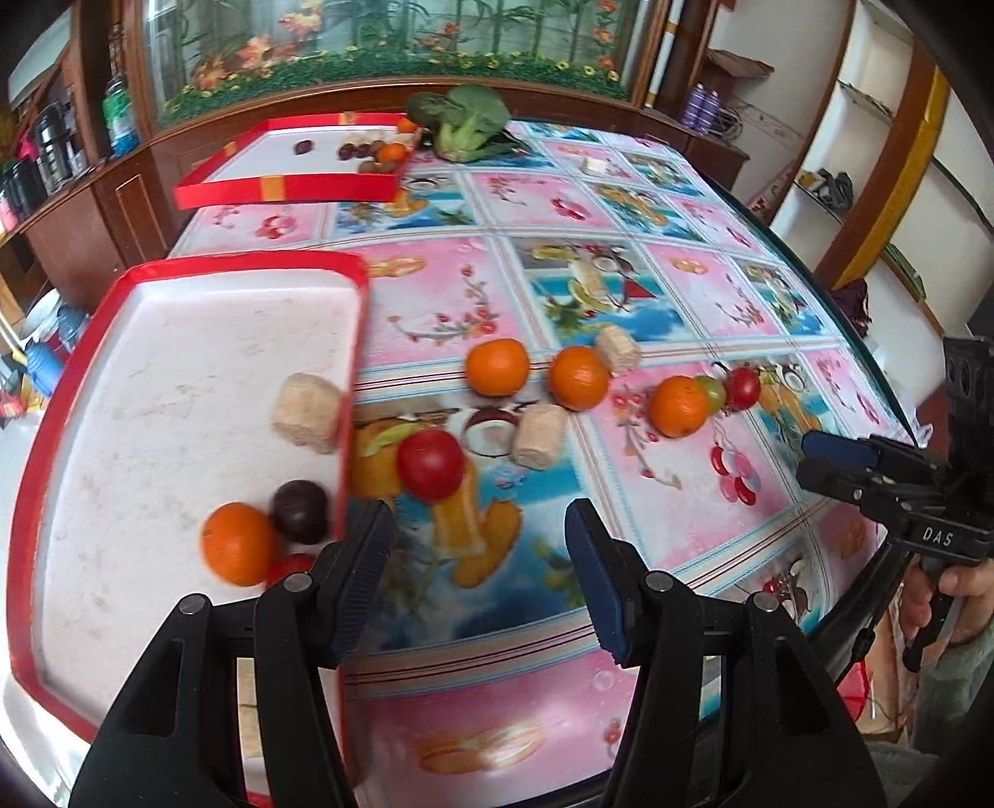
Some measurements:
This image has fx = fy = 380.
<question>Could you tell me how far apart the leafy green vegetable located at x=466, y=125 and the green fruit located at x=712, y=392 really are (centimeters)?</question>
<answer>38.4 cm</answer>
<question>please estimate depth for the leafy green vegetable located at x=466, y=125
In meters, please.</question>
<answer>0.355 m</answer>
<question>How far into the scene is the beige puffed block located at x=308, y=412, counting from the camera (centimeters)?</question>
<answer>15.5 cm</answer>
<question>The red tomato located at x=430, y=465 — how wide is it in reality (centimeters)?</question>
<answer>3.0 cm</answer>
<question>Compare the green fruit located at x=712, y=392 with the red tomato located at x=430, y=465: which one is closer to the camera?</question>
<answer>The red tomato</answer>
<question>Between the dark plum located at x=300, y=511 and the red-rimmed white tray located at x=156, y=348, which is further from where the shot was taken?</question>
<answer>The red-rimmed white tray</answer>
